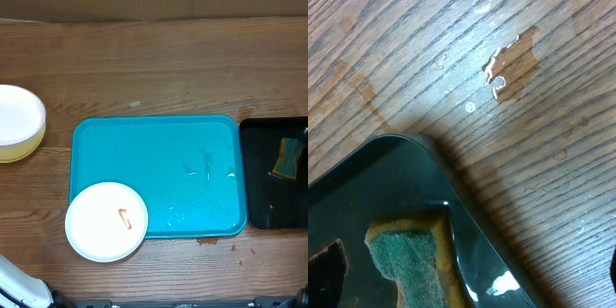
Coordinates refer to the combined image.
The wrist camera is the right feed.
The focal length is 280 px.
gap between jaw tips and the sponge @ (407,262)?
A: 3 cm B: 5 cm C: 10 cm
=> C
